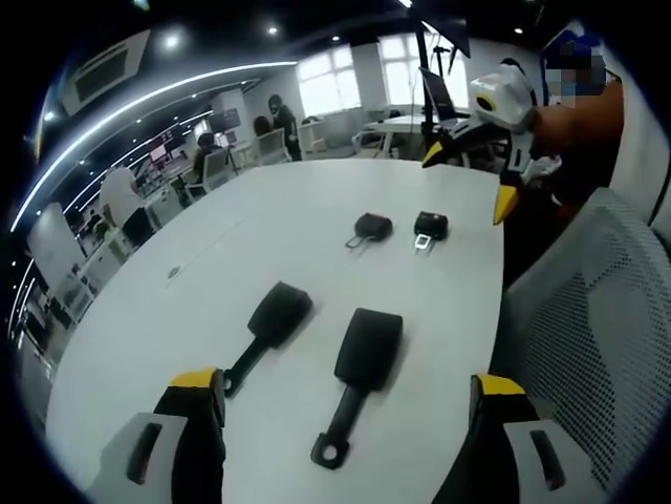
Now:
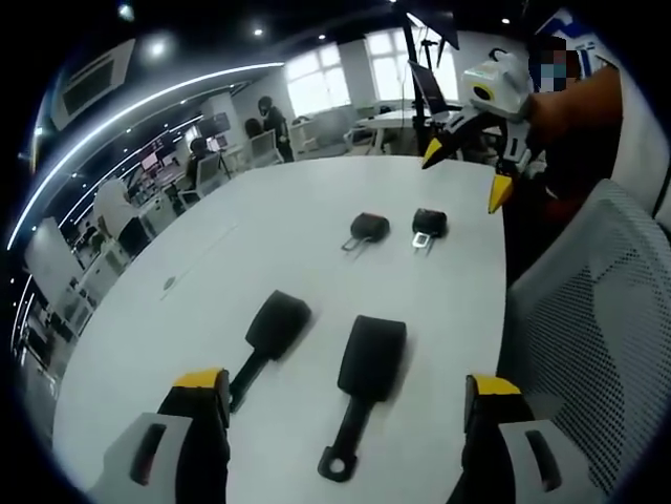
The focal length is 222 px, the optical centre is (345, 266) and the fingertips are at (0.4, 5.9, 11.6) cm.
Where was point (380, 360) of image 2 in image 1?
[376, 350]
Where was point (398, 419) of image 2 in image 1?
[394, 408]
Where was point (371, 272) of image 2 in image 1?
[373, 269]
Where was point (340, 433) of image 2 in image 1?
[334, 420]
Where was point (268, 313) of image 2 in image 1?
[271, 303]
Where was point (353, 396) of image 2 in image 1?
[349, 384]
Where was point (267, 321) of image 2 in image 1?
[269, 311]
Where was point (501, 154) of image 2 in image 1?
[506, 165]
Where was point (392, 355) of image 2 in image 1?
[389, 346]
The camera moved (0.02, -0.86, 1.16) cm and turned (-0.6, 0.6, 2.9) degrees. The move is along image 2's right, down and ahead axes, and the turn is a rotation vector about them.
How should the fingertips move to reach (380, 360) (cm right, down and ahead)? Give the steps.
In image 1: (376, 350)
Lens distortion: too large to triangulate
Depth ~ 17.5 cm
Right of the camera ~ 3.0 cm
Down from the camera ~ 7.9 cm
From the fingertips = (right, down, depth) - fingertips = (3.0, 7.9, 17.5) - (0.4, 5.9, 11.6) = (2.6, 2.0, 5.9) cm
Would the fingertips close on that exact spot? no
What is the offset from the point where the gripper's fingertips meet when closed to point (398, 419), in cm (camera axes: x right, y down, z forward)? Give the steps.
In image 1: (394, 408)
Lens distortion: too large to triangulate
Depth ~ 15.5 cm
Right of the camera ~ 4.6 cm
Down from the camera ~ 13.2 cm
From the fingertips = (right, down, depth) - fingertips = (4.6, 13.2, 15.5) - (0.4, 5.9, 11.6) = (4.2, 7.3, 3.9) cm
Would the fingertips close on that exact spot? no
